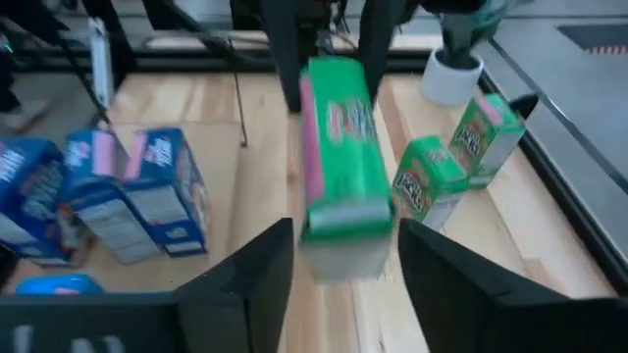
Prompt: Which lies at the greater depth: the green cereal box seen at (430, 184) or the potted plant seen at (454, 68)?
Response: That would be the potted plant.

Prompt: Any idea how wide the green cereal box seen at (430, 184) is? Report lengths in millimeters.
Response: I'd estimate 83 millimeters.

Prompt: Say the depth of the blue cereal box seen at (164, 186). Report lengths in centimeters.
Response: It's 26.1 centimeters away.

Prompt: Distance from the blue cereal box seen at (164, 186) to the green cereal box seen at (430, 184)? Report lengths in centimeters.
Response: Somewhere around 26.4 centimeters.

